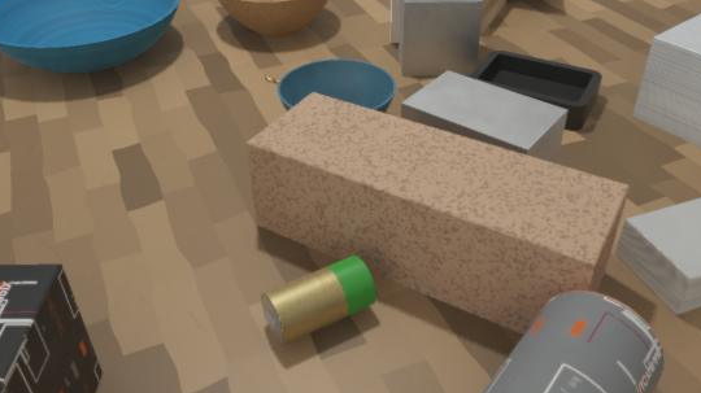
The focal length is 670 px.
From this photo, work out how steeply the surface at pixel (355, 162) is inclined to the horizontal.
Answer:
0 deg
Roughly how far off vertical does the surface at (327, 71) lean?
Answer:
22 deg
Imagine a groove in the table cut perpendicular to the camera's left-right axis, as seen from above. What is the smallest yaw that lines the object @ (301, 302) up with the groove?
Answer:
61 deg
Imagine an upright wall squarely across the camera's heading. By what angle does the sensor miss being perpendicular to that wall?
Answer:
52 deg
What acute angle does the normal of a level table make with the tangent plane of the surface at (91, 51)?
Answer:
28 deg
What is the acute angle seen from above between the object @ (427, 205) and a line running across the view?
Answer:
31 deg
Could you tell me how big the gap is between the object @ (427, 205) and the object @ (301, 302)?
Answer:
0.012 metres
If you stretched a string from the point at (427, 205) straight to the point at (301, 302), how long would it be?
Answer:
0.074 metres
